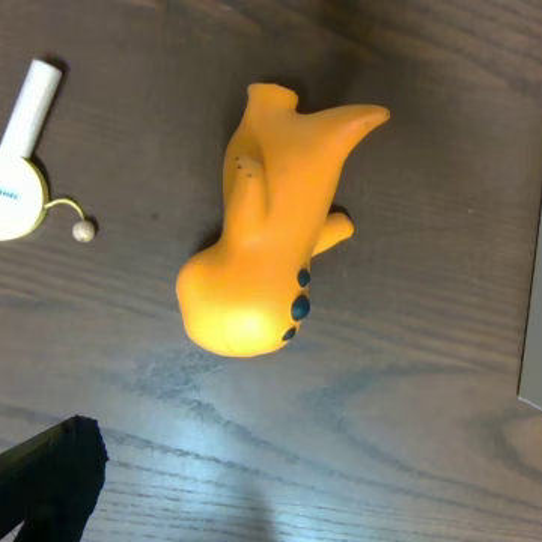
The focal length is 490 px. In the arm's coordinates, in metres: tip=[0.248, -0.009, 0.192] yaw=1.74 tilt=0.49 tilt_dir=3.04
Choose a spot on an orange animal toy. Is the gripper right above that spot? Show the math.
Orange animal toy: at (244, 279)
Spot straight below the gripper: (282, 343)
Error right in the image ≈ -0.019 m
Error up in the image ≈ 0.032 m
Image right, in the arm's axes = (cos(yaw), sin(yaw)) = (cos(1.74), sin(1.74)) = (-0.168, 0.986)
Image up, in the arm's axes = (-sin(yaw), cos(yaw)) = (-0.986, -0.168)
Move = error right × image right + error up × image up = -0.019 × (-0.168, 0.986) + 0.032 × (-0.986, -0.168) = (-0.028, -0.024) m
Goal = tip + move = (0.248, -0.009) + (-0.028, -0.024) = (0.220, -0.033) m
Length of the move = √((-0.028)² + (-0.024)²) = 0.037 m
Lined up (within 0.02 m)? 0.037 ≥ 0.02, so no
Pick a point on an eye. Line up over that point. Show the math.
Eye: at (301, 303)
Spot straight below the gripper: (282, 343)
Error right in the image ≈ 0.009 m
Error up in the image ≈ 0.020 m
Image right, in the arm's axes = (cos(yaw), sin(yaw)) = (cos(1.74), sin(1.74)) = (-0.168, 0.986)
Image up, in the arm's axes = (-sin(yaw), cos(yaw)) = (-0.986, -0.168)
Move = error right × image right + error up × image up = 0.009 × (-0.168, 0.986) + 0.020 × (-0.986, -0.168) = (-0.021, 0.006) m
Goal = tip + move = (0.248, -0.009) + (-0.021, 0.006) = (0.227, -0.003) m
Length of the move = √((-0.021)² + 0.006²) = 0.022 m
Lined up before moving (within 0.02 m)? 0.022 ≥ 0.02, so no
